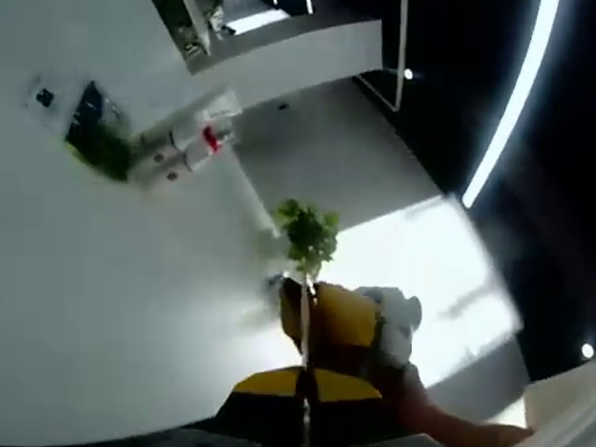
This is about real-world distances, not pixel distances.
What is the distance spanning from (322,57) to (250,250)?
2476 mm

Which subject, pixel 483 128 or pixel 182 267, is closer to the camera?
pixel 182 267

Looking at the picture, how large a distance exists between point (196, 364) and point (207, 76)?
8.922 ft

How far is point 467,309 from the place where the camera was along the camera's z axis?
88.38 inches

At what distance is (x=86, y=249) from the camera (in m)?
0.219

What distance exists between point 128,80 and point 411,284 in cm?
259.8

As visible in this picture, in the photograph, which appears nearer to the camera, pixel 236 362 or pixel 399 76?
pixel 236 362

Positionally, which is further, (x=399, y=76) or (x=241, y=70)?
(x=399, y=76)

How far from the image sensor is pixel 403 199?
9.168 feet

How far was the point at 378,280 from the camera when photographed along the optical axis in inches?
98.02

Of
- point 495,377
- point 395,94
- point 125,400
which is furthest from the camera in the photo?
point 395,94

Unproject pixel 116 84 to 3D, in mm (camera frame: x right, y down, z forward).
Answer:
(-313, -244, 361)

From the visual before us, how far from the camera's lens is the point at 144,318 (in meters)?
0.270

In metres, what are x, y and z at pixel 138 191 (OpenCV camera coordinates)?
(-0.237, -0.051, 0.365)

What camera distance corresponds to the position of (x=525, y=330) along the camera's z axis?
2.022 m

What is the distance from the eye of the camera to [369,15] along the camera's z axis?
235.6 centimetres

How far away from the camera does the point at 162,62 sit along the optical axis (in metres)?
0.646

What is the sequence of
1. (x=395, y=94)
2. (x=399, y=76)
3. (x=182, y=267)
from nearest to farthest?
(x=182, y=267) < (x=399, y=76) < (x=395, y=94)

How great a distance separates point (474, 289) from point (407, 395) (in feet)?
8.944

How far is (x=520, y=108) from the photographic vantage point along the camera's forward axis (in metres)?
1.271

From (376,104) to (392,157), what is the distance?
91.3 centimetres

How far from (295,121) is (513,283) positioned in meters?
3.221

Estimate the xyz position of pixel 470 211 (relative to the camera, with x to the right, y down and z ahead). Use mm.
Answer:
(1878, -164, 2630)
